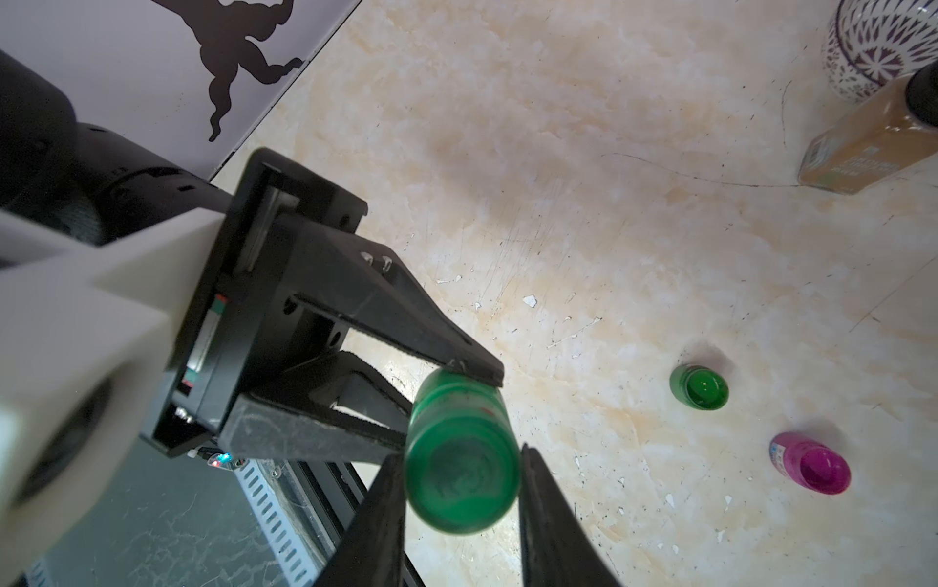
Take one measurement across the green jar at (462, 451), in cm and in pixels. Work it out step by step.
True span ≈ 3.1 cm
Edges: (405, 451), (519, 451)
Span in pixels = 519 - 405 = 114 px
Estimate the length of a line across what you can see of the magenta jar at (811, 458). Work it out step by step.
True span ≈ 3.2 cm
Edges: (799, 484), (820, 443)
Span in pixels = sqrt((820 - 799)^2 + (484 - 443)^2) = 46 px
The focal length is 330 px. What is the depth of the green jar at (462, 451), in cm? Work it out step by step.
Distance = focal length * true span / span in pixels = 330 * 3.1 / 114 = 9.0 cm
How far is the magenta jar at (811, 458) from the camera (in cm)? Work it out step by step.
Distance = focal length * true span / span in pixels = 330 * 3.2 / 46 = 23.0 cm
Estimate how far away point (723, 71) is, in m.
0.323
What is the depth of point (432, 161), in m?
0.394
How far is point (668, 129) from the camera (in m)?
0.328
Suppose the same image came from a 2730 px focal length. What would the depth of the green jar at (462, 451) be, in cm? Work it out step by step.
Distance = focal length * true span / span in pixels = 2730 * 3.1 / 114 = 74.2 cm
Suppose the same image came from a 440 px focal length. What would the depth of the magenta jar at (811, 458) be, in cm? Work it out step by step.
Distance = focal length * true span / span in pixels = 440 * 3.2 / 46 = 30.6 cm
